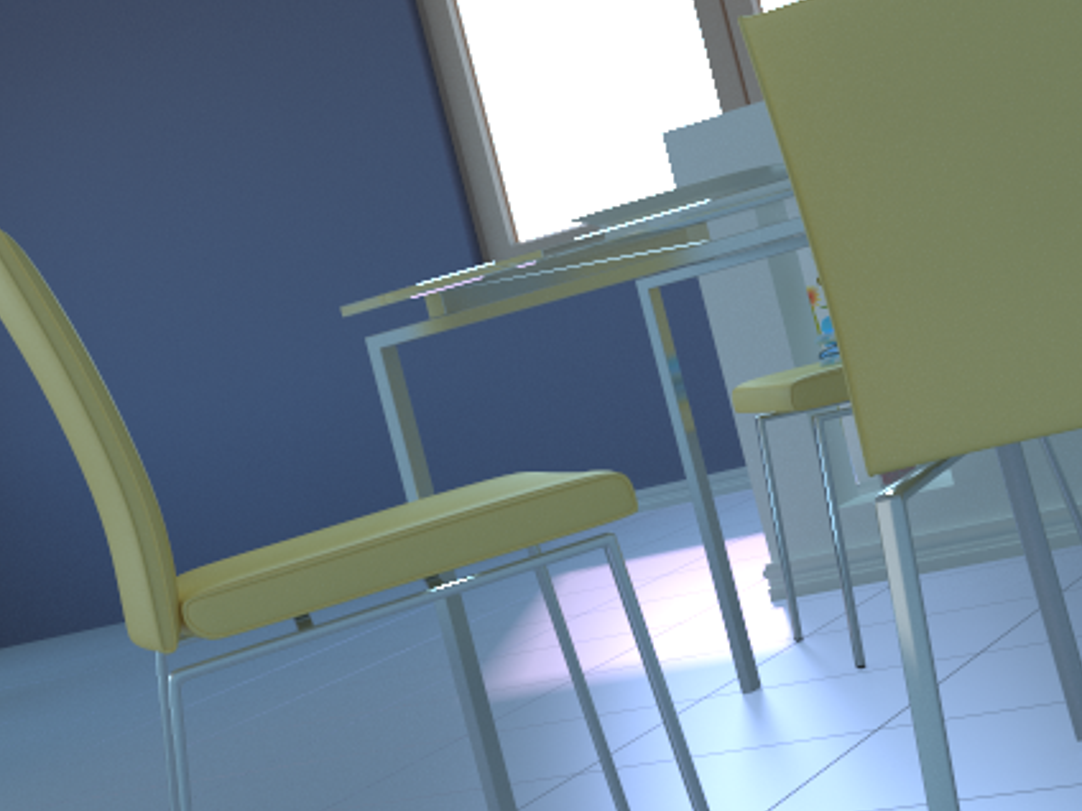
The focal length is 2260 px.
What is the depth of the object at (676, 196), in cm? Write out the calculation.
Edges: (570, 226), (786, 180)
Real size ≈ 22.3 cm
Size in the image = √((786 − 570)² + (226 − 180)²) = 221 px
Depth = focal length × real size / size in the image = 2260 × 22.3 / 221 = 228.0 cm
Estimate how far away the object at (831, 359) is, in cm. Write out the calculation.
Edges: (813, 280), (861, 485)
Real size ≈ 37.1 cm
Size in the image = √((861 − 813)² + (485 − 280)²) = 211 px
Depth = focal length × real size / size in the image = 2260 × 37.1 / 211 = 397.4 cm
